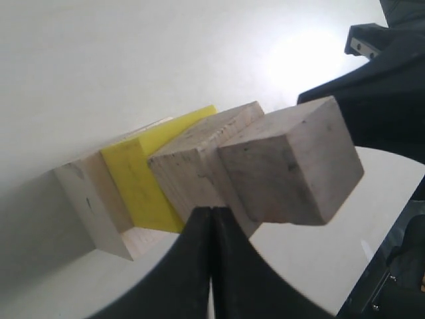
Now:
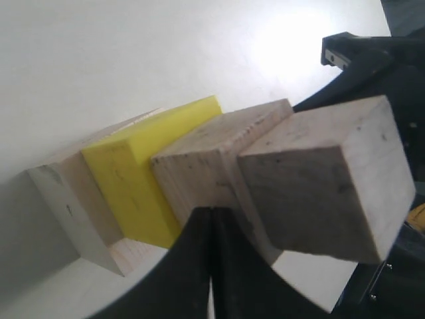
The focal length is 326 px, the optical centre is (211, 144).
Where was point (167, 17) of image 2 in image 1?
[179, 38]
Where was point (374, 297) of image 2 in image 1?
[377, 307]
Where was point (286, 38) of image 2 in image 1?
[290, 56]
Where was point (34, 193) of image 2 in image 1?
[58, 190]
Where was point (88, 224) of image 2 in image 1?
[104, 214]
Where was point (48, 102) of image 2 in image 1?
[73, 111]
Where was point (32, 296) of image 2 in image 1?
[53, 281]
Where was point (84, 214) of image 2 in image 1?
[101, 204]
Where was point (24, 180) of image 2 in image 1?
[50, 178]
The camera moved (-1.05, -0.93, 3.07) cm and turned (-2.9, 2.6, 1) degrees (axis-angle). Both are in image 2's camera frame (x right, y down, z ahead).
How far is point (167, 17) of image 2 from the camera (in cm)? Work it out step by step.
Same point in image 1: (179, 38)
Lens distortion: small
Corrected for the turn = (179, 38) rotated by (2.9, -2.6, -1) degrees = (161, 19)
Shift in x = 161 − 167 = -6 px, too small to triangulate
Estimated depth ≈ 34.0 cm
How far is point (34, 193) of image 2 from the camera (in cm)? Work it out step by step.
Same point in image 1: (58, 190)
Lens distortion: small
Corrected for the turn = (58, 190) rotated by (2.9, -2.6, -1) degrees = (41, 177)
Shift in y = 177 − 193 = -16 px
Pixels from centre = 177 − 144 = 33 px
Depth = (focal length × move down − pixels from centre × move ahead) / shift = (326 × (-0.93) − 33 × 3.07) / (-16) = (-303.18 − 101.31) / (-16) = -404.49 / (-16) = 25.3 cm
